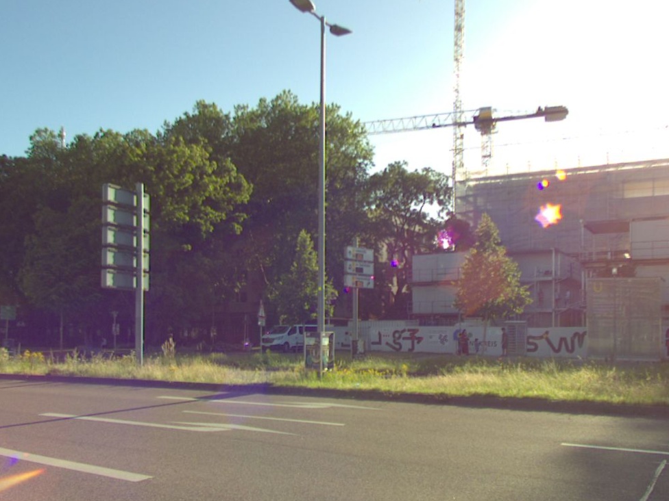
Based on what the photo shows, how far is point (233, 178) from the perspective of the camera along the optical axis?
5523cm

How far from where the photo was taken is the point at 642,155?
3207 inches

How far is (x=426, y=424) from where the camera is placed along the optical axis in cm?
980

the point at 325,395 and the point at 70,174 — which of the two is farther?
the point at 70,174

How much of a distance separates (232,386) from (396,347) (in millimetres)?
39132

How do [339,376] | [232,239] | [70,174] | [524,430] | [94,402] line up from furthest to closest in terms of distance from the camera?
[70,174] → [232,239] → [339,376] → [94,402] → [524,430]

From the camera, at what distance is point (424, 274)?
63.2 metres

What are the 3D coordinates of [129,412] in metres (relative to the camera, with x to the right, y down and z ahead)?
(-3.47, 2.67, 11.22)

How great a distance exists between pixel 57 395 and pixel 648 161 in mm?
79855

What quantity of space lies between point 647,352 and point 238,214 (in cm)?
3318

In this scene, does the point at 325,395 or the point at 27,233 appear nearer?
the point at 325,395

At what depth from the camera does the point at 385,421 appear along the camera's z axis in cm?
1000

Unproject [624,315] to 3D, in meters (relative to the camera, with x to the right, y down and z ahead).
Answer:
(14.62, 3.30, 35.64)

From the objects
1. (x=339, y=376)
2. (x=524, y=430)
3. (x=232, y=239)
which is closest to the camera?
(x=524, y=430)

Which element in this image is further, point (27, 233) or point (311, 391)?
point (27, 233)

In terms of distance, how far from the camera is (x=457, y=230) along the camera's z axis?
73458 millimetres

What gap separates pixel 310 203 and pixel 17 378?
145 feet

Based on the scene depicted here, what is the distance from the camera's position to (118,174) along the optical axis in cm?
4990

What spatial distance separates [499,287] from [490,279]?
53 centimetres

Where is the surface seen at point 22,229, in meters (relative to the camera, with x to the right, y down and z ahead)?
(-27.09, -1.82, 57.77)

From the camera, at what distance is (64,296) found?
139 feet

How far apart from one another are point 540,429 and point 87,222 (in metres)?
44.0

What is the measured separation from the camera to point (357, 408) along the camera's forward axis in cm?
1158
